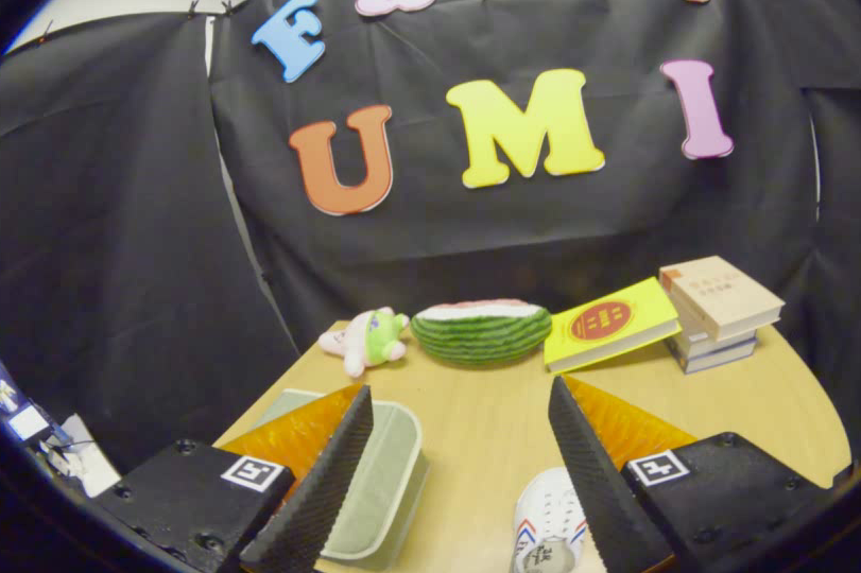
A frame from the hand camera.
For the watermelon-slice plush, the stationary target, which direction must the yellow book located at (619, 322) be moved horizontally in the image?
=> left
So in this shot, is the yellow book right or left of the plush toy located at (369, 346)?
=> right
